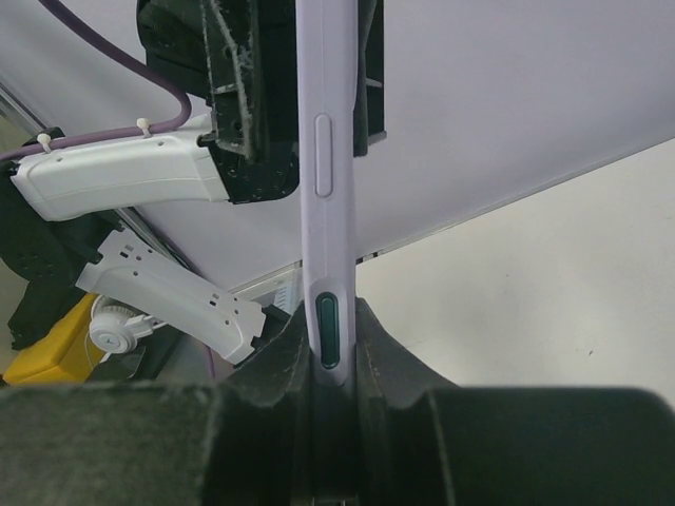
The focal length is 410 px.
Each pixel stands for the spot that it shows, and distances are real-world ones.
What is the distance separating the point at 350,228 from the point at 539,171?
28.58 inches

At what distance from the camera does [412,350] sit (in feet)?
1.81

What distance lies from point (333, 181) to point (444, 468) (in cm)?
7.0

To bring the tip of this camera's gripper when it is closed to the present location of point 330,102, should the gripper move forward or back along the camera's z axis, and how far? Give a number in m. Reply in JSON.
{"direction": "back", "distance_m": 0.059}

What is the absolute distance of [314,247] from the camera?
9.5 centimetres

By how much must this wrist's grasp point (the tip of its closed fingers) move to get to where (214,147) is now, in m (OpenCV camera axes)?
(-0.088, -0.098, 0.146)

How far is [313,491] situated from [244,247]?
0.75 metres

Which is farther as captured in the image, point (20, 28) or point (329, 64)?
point (20, 28)

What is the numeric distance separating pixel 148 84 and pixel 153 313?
38.6cm

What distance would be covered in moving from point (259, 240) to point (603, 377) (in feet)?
1.97

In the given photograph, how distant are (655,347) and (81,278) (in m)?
0.58

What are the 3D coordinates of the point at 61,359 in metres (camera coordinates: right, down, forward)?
(-1.226, 0.448, 1.802)

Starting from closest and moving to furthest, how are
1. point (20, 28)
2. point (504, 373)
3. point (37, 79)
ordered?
point (504, 373)
point (20, 28)
point (37, 79)

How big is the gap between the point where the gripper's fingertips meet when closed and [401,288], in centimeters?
50.8

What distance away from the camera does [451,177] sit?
0.72 metres

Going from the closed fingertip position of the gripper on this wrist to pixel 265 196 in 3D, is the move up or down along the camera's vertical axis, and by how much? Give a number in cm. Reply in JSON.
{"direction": "up", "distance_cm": 6.5}

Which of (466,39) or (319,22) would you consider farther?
(466,39)

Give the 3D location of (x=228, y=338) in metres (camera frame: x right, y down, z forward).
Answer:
(-0.125, 0.091, 0.465)

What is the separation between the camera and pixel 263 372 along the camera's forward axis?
8.3cm

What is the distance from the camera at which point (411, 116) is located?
0.65 m

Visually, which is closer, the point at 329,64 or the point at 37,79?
the point at 329,64

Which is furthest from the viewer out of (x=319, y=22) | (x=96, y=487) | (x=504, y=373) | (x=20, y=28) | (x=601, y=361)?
(x=20, y=28)

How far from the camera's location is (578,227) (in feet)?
1.86

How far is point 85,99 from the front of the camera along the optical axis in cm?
64.4

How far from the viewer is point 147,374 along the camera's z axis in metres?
0.77

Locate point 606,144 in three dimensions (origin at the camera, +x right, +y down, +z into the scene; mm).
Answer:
(450, -191, 684)

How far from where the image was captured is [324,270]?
96mm
